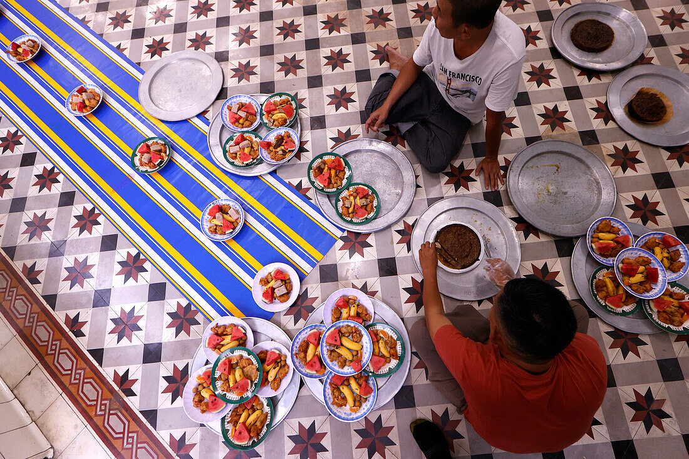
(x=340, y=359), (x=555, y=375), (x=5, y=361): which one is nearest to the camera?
(x=555, y=375)

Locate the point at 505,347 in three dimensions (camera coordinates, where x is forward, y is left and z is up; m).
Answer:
(1.76, -0.77, -0.56)

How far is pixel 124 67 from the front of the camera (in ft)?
12.1

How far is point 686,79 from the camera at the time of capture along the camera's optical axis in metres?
3.05

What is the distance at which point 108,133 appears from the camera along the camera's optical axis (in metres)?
3.46

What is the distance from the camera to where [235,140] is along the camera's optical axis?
3.15 meters

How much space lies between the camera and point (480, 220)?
2.84 meters

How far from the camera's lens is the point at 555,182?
2879 mm

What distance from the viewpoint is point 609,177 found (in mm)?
2852

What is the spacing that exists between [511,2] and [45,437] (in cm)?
542

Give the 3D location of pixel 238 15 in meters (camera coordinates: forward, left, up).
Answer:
(3.83, 1.10, 2.23)

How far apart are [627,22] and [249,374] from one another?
432 cm

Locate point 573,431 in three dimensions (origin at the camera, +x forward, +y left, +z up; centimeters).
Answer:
(173, -108, -95)

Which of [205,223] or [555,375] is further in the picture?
[205,223]

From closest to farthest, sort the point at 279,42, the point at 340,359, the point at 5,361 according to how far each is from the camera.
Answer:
the point at 340,359 < the point at 5,361 < the point at 279,42

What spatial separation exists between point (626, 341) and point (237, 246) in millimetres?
2955

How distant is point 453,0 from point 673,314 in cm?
245

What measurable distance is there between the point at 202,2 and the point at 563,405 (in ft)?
15.4

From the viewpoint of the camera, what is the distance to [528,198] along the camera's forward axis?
2859 millimetres

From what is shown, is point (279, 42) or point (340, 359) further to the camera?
point (279, 42)

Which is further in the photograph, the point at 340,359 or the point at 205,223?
the point at 205,223

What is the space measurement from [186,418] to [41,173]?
2619mm

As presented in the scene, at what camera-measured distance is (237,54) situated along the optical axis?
3652 mm
